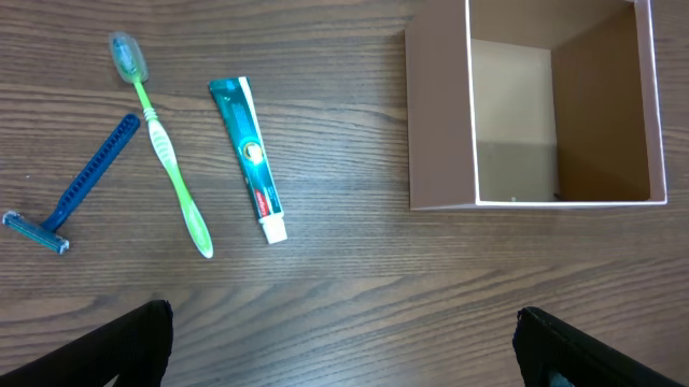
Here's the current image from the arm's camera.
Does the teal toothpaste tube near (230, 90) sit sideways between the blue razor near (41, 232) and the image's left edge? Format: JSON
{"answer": "no"}
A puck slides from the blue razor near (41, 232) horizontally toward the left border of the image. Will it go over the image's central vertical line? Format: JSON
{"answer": "no"}
